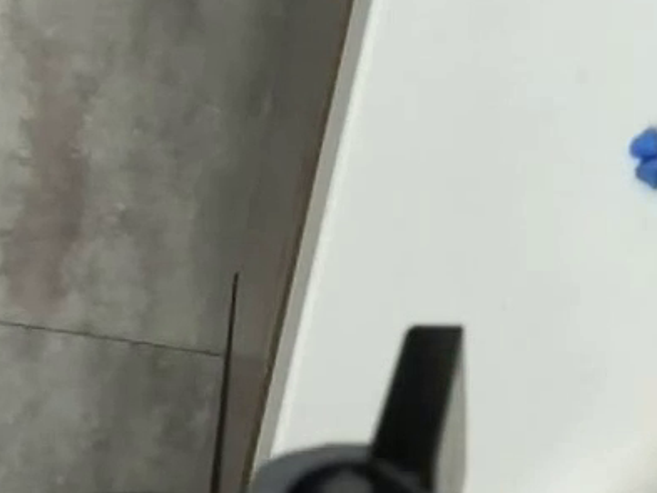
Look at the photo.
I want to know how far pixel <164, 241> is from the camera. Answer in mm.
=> 1247 mm.
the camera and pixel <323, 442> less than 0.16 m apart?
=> No.
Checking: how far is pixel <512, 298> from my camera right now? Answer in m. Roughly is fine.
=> 0.33 m.
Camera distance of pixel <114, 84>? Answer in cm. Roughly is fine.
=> 118 cm.
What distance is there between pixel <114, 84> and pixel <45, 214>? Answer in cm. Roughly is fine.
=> 15 cm.
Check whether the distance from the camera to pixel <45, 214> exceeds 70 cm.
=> Yes.
